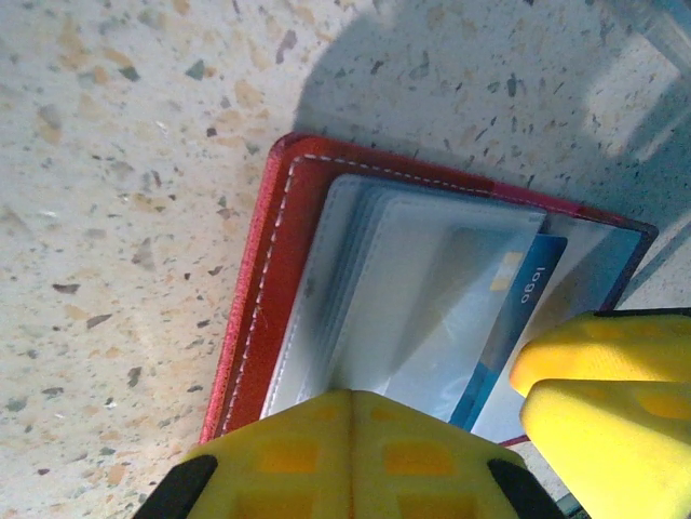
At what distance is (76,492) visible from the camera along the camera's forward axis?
0.266 feet

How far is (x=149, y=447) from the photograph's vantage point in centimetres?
8.6

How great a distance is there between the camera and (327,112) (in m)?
0.072

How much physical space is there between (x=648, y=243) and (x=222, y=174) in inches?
6.33

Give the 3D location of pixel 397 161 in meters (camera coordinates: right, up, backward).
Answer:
(0.010, 0.018, -0.080)

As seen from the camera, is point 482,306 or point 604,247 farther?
point 604,247

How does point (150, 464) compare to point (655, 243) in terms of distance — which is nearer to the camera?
point (150, 464)

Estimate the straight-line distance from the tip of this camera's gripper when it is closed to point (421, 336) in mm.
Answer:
23

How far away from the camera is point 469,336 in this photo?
110 millimetres

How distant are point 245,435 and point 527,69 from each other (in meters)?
0.094

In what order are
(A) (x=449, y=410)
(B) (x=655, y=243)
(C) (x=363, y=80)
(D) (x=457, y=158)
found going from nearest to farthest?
(C) (x=363, y=80) < (D) (x=457, y=158) < (A) (x=449, y=410) < (B) (x=655, y=243)

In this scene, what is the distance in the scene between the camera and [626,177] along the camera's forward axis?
141 millimetres

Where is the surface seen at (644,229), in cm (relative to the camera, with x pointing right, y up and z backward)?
(10.8, 1.1, -15.1)

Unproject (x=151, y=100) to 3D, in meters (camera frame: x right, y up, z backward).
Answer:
(-0.027, 0.022, -0.057)

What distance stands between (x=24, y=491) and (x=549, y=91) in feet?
0.447

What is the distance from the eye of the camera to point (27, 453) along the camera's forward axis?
7.2cm

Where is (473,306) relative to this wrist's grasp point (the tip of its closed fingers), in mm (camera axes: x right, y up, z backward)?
(30, 22, -11)

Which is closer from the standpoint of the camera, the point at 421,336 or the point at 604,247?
the point at 421,336

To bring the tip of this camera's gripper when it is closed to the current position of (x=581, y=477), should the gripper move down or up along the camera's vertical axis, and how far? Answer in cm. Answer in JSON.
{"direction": "down", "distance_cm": 1.9}

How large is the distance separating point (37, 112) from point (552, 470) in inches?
12.81

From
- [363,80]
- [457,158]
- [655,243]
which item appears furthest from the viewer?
[655,243]

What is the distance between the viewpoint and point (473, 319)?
0.351ft

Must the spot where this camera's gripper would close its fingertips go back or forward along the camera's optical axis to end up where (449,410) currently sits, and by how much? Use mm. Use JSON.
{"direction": "forward", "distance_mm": 31}

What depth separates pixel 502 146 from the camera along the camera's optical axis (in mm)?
100

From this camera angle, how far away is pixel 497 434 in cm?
16.6

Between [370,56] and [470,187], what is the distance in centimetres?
3.8

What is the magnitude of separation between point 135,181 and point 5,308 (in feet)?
0.085
